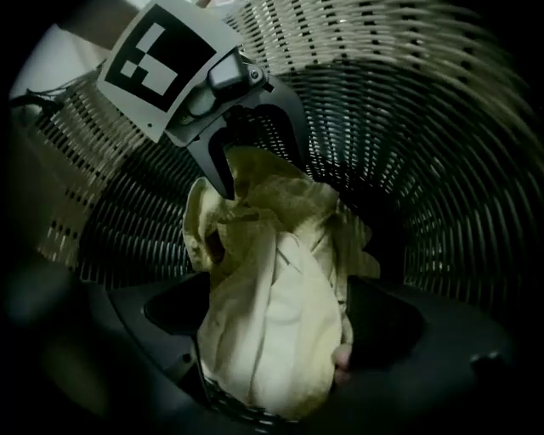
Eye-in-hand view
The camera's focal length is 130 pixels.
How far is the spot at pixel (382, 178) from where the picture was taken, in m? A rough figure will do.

Its depth is about 0.15 metres.

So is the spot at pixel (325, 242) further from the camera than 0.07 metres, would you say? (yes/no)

Yes.

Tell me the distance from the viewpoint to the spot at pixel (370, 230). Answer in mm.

Estimated at 225 millimetres.

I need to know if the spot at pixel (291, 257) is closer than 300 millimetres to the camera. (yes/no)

Yes.

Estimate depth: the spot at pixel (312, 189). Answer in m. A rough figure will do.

Estimated at 0.18 metres.

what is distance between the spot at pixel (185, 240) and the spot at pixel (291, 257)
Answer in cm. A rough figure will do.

Best guess: 17 centimetres.

